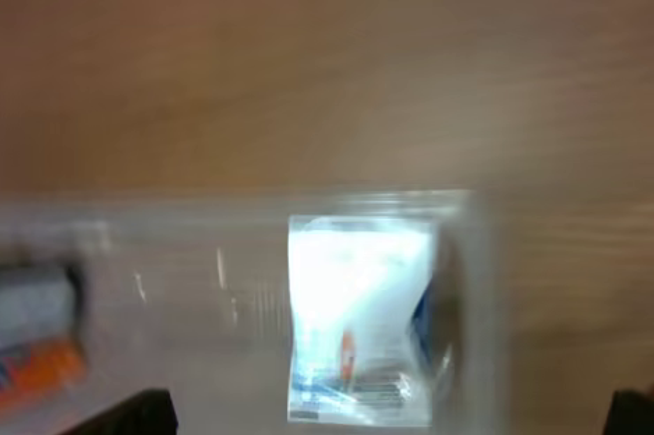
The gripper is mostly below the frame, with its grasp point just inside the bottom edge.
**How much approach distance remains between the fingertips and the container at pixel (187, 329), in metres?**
0.170 metres

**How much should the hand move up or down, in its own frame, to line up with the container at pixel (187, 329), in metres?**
Down: 0.096 metres

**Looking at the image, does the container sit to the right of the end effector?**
No

